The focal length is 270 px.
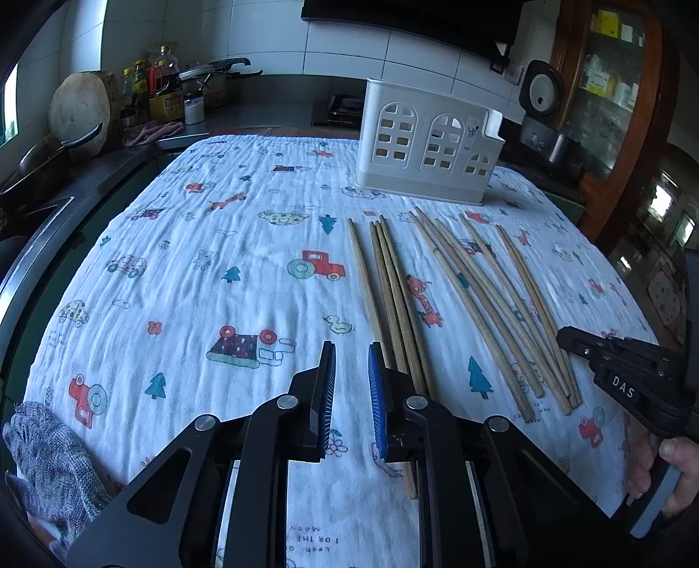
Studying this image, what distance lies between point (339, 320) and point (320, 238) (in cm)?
9.4

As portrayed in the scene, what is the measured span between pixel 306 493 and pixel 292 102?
1.167 metres

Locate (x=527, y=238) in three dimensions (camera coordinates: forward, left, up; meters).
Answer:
(0.312, -0.242, 0.060)

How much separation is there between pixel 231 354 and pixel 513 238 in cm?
34.0

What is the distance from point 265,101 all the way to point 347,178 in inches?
34.70

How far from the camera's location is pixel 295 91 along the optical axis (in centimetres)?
89.2

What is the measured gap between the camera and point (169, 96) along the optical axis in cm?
53.7

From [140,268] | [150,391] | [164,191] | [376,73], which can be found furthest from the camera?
[376,73]

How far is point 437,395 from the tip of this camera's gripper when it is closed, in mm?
70

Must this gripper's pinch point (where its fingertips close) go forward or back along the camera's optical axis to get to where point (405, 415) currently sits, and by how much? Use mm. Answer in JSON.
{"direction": "back", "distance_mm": 55}

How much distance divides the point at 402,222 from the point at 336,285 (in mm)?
121

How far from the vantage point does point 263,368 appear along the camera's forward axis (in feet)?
0.503

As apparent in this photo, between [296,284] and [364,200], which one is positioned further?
[364,200]

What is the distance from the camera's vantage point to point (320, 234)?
25.2 centimetres

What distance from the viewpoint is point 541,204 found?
0.450m

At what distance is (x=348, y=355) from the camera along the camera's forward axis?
0.552 feet

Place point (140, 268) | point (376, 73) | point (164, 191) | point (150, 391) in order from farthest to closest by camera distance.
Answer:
point (376, 73) > point (164, 191) > point (140, 268) > point (150, 391)

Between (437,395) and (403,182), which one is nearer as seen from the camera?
(437,395)

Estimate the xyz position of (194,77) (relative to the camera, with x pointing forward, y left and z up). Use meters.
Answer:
(0.607, 0.551, 0.713)

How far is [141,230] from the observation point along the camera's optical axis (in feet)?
0.735

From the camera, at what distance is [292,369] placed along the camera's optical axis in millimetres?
156

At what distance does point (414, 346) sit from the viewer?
17.4 cm

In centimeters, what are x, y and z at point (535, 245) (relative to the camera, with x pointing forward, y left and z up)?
(30.6, -25.2, 5.1)

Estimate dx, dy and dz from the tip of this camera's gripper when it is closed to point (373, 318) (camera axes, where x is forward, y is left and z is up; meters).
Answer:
(0.057, -0.015, 0.010)

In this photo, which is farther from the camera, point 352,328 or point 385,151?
point 385,151

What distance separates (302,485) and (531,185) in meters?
0.712

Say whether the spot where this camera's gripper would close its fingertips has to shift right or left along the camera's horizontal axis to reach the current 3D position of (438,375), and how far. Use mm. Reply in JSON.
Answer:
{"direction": "right", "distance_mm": 57}
